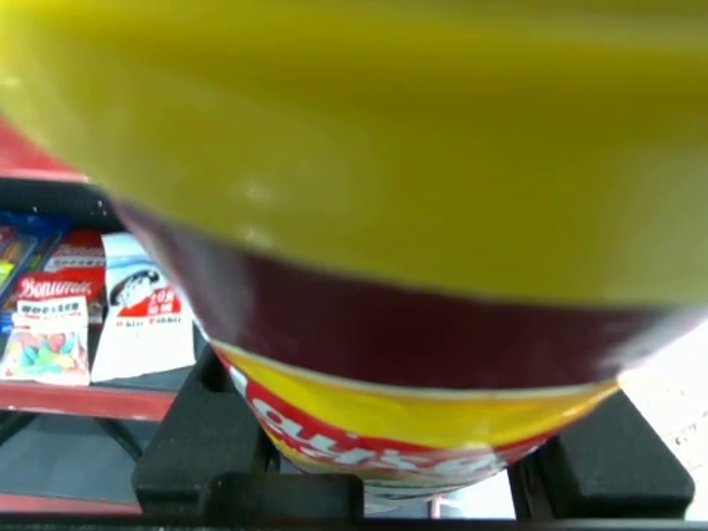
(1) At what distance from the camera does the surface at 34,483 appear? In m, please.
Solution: 0.915
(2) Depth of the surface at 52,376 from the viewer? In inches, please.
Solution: 24.9
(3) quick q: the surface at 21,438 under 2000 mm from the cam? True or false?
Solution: True
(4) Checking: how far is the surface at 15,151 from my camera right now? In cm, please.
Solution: 32.2
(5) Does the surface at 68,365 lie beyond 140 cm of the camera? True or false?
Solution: False
